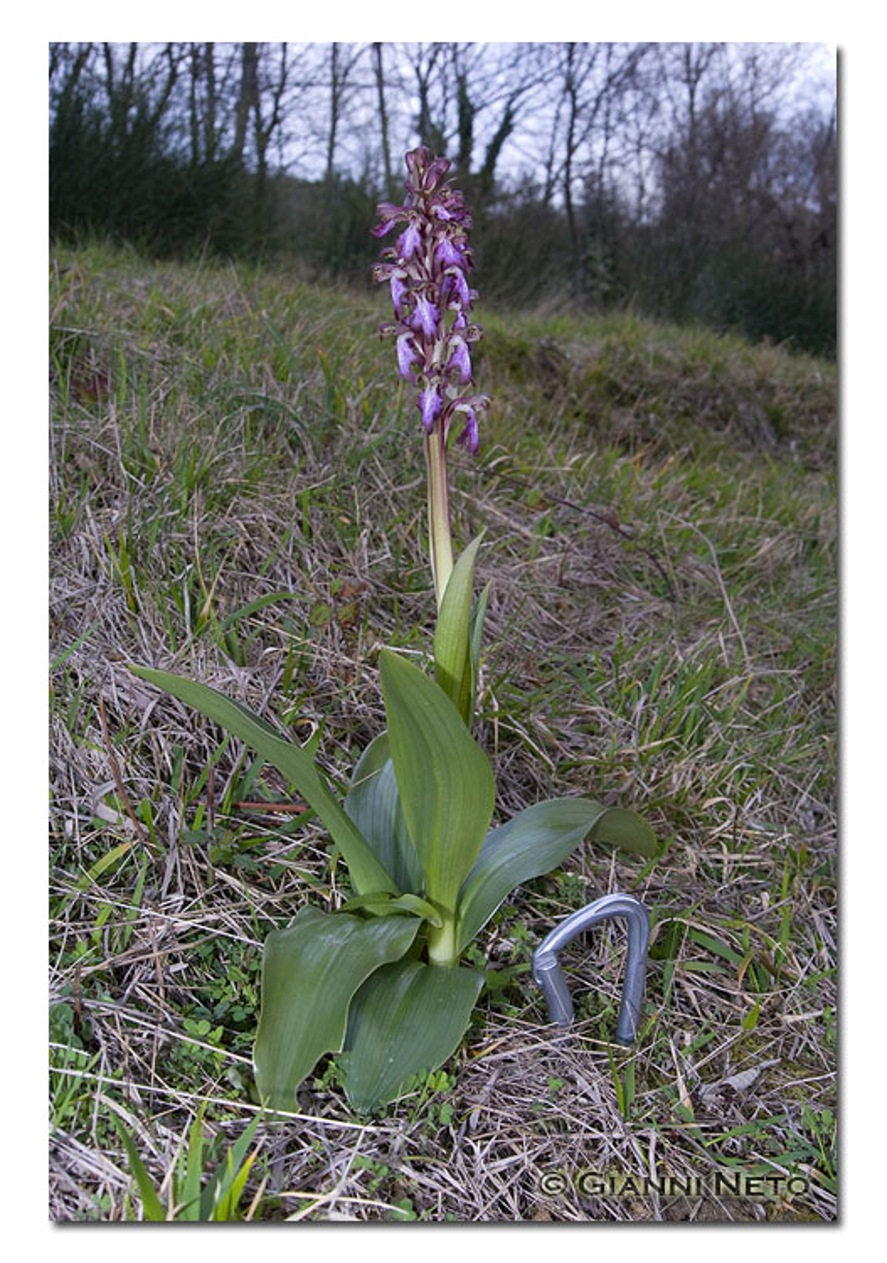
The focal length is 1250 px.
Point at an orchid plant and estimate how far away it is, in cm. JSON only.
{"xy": [416, 760], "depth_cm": 63.4}
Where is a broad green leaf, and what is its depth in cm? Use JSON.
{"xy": [435, 777], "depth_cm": 63.6}
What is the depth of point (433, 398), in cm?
61.8
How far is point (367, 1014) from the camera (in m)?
0.65
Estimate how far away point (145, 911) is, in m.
0.72
